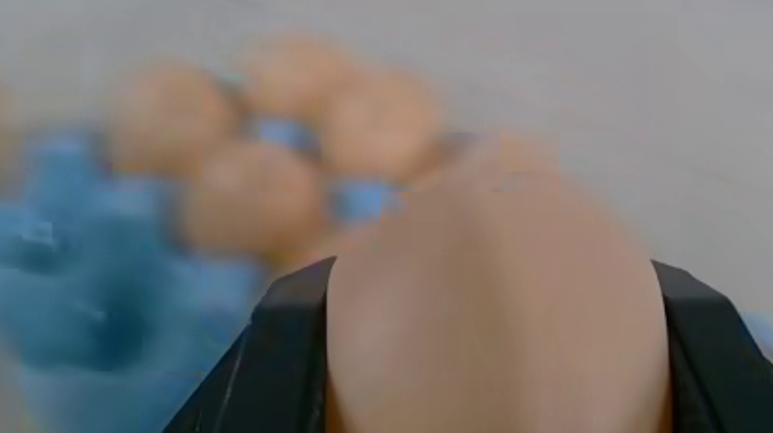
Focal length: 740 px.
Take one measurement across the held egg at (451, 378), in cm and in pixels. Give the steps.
Actual span ~ 3.2 cm
Endpoints: (331, 382), (667, 373)
Span in the image = sqrt((667 - 331)**2 + (382 - 373)**2) = 336 px
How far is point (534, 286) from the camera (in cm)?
7.0
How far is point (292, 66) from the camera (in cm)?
25.6
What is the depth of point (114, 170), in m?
0.24
